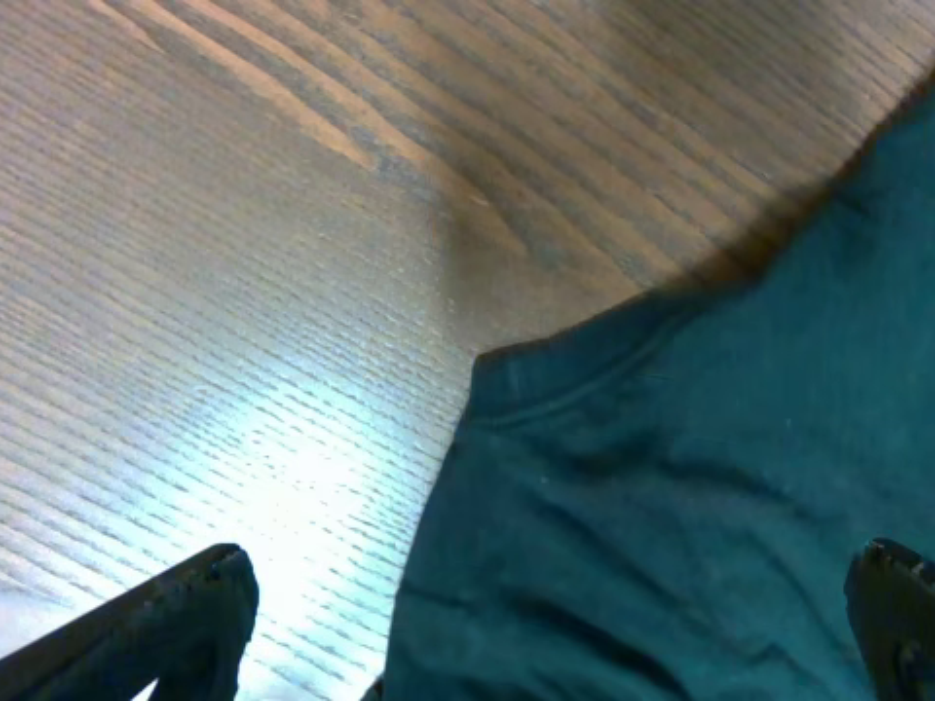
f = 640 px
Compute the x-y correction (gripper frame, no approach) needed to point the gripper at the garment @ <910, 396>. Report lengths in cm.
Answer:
14.5 centimeters to the right and 5.6 centimeters down
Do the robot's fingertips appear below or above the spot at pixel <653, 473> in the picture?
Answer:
below
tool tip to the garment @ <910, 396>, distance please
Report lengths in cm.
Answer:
21.6 centimeters
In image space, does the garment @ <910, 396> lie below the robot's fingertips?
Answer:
no
